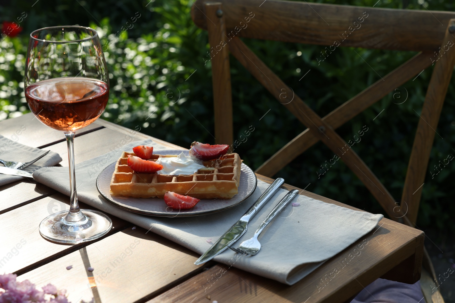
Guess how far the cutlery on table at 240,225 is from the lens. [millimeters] 834 millimeters
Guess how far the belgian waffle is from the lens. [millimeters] 876 millimeters
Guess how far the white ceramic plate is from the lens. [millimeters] 873 millimeters
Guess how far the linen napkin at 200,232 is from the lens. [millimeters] 828 millimeters
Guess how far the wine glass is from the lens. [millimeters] 796 millimeters
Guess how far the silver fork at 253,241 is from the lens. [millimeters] 800 millimeters
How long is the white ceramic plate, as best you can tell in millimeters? 189 millimeters
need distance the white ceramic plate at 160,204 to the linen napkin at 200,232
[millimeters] 74 millimeters
